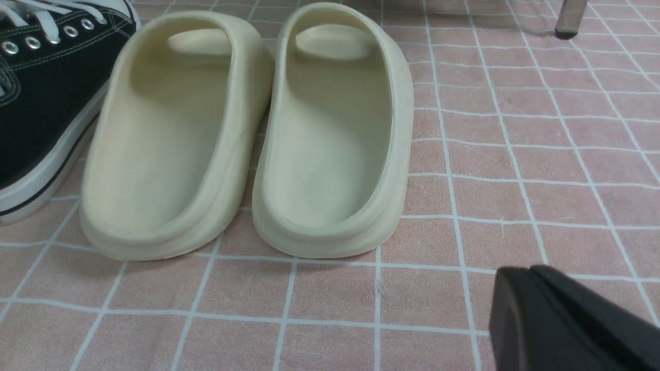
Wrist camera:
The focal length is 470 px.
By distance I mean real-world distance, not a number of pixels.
From the spot at pixel x=175, y=249 to the spot at pixel x=473, y=109 it is 25.8 cm.
Seen from the camera, of the spot at pixel x=561, y=171 and the spot at pixel x=218, y=70 the further one is the spot at pixel x=218, y=70.
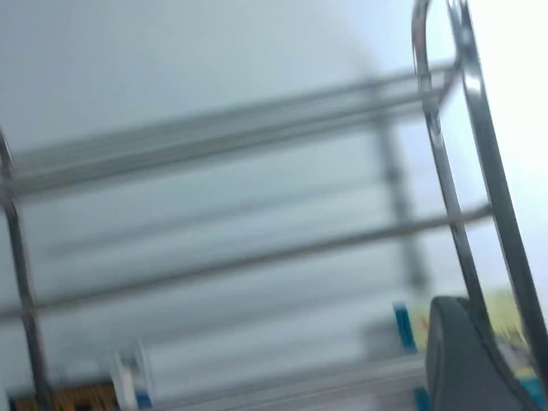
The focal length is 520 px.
From the spot at pixel x=470, y=362 to the spot at pixel x=397, y=262 it is 69.0 cm.
Seen from the camera, of the spot at pixel x=212, y=335 and the spot at pixel x=474, y=365 the further one is the spot at pixel x=212, y=335.
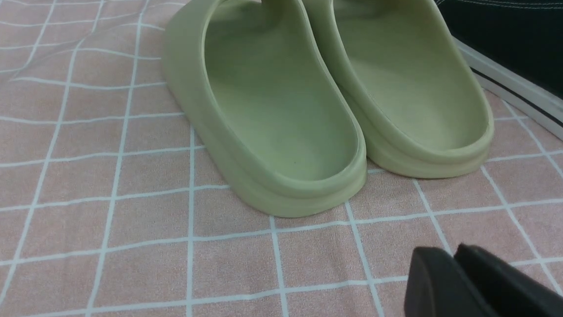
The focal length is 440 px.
From the spot at pixel x=20, y=4 to the spot at pixel x=437, y=77 it is 45.0 cm.
Seen from the camera, of the spot at pixel x=281, y=277 and the spot at pixel x=104, y=153 the further one is the spot at pixel x=104, y=153.
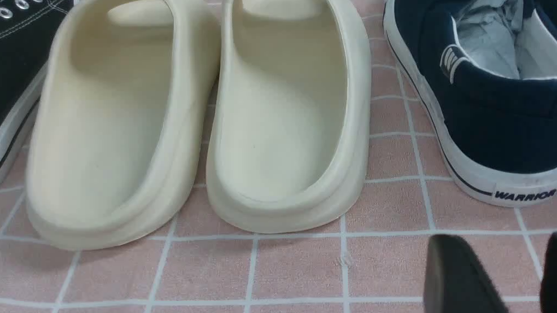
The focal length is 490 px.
From the spot at pixel x=340, y=266 to the spot at pixel x=405, y=268 it is 3.4 cm.
